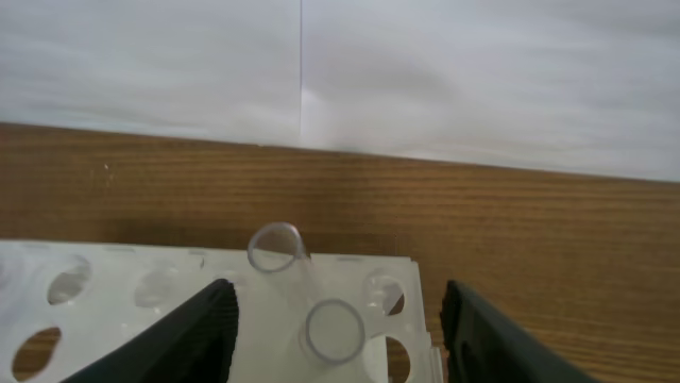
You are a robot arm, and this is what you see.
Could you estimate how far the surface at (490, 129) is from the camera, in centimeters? approx. 27.0 centimeters
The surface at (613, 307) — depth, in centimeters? approx. 23.9 centimeters
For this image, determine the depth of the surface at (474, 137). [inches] approx. 10.9 inches
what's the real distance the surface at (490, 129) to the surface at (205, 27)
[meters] approx. 0.215 meters
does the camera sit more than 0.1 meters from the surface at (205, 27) yes
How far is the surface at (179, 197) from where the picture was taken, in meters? approx. 0.258 meters
